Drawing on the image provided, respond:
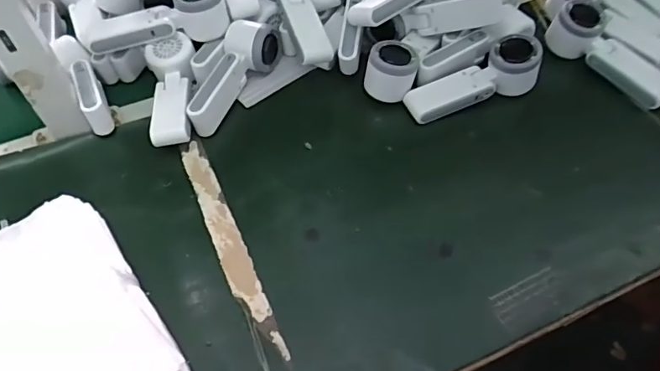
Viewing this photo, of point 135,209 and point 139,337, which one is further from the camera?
point 135,209

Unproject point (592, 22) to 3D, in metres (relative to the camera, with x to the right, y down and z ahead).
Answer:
(0.318, -0.198, 0.601)

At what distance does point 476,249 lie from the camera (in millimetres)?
480

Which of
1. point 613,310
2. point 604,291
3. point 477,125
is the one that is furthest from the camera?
point 613,310

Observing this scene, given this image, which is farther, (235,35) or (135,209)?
(235,35)

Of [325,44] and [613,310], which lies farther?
[613,310]

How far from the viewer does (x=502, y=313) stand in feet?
1.469

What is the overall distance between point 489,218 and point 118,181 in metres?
0.387

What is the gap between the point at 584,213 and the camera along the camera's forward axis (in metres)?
0.484

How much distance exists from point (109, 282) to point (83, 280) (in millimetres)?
23

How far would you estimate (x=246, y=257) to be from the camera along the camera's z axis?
0.484 metres

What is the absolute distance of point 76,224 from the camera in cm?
46.7

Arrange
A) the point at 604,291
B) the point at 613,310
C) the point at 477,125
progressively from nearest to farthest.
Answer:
the point at 604,291 < the point at 477,125 < the point at 613,310

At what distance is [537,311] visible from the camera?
1.453ft

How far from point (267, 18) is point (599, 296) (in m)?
0.496

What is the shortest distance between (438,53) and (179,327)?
42.4cm

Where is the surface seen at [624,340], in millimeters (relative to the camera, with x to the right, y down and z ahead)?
(631, 332, 1059)

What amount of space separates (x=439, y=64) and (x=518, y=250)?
24.2 centimetres

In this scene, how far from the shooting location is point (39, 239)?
45.4 cm

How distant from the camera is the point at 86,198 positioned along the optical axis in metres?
0.505

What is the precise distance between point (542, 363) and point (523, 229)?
1.805 feet

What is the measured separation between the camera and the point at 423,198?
20.27 inches

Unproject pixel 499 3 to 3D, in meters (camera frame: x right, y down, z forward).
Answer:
(0.200, -0.215, 0.587)
